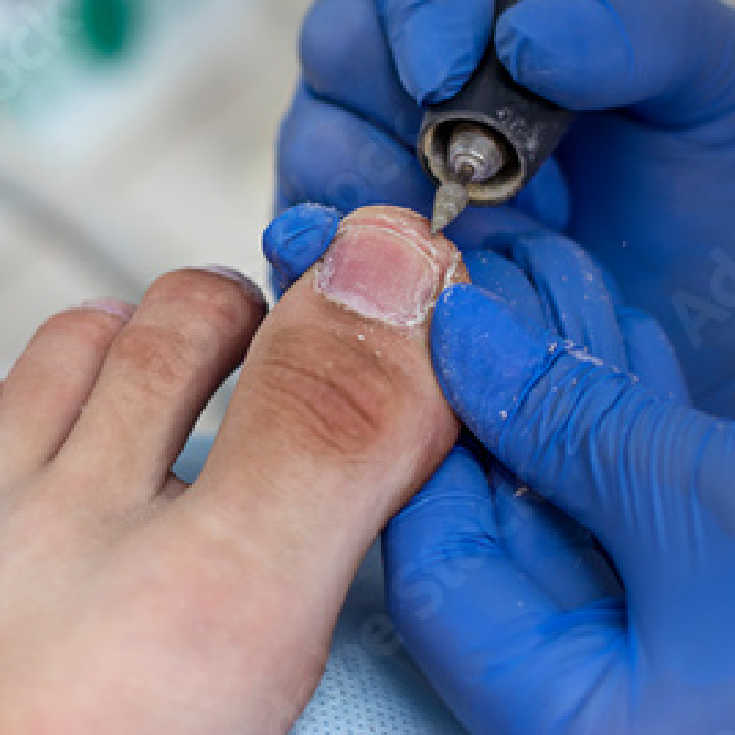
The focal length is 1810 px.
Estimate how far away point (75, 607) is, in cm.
23.7
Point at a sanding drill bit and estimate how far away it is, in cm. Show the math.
Location: (464, 171)
Endpoints: (434, 231), (484, 130)
Size in pixels = sqrt((484 - 434)^2 + (231 - 130)^2) = 113 px
True size ≈ 1.5 cm
Distance from the camera = focal length * true size / size in pixels = 1810 * 1.5 / 113 = 24.0 cm
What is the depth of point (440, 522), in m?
0.241
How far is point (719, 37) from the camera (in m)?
0.283
